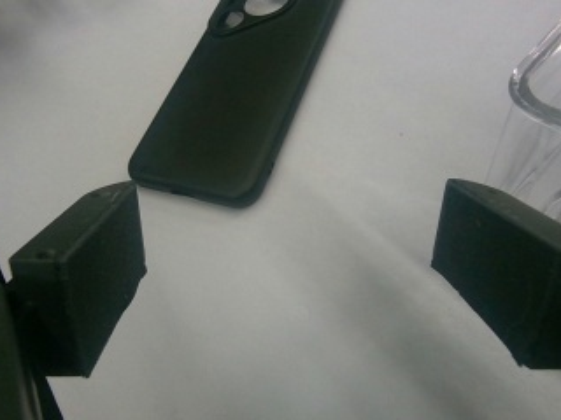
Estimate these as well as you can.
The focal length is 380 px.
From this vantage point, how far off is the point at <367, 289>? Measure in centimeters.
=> approx. 14.4 cm
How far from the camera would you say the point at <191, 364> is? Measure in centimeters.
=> approx. 14.8 cm
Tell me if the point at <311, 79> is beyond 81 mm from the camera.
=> yes
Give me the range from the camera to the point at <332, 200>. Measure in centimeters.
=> approx. 16.5 cm
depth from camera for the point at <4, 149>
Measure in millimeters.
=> approx. 251 mm
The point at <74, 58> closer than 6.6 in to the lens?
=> no
